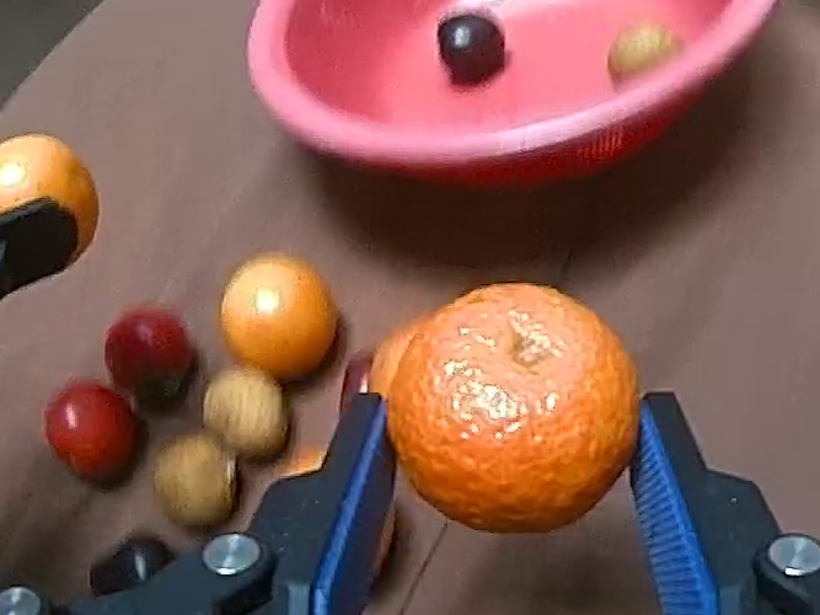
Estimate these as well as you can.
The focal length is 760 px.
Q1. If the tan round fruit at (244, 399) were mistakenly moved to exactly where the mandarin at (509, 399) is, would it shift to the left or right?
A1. Right

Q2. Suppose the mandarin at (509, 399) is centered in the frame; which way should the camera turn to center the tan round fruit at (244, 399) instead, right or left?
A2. Left

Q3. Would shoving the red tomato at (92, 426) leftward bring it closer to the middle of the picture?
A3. No

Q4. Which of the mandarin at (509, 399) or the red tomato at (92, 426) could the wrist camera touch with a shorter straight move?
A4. The mandarin

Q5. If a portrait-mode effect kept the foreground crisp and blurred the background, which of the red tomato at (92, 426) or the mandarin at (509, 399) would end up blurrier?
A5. The red tomato

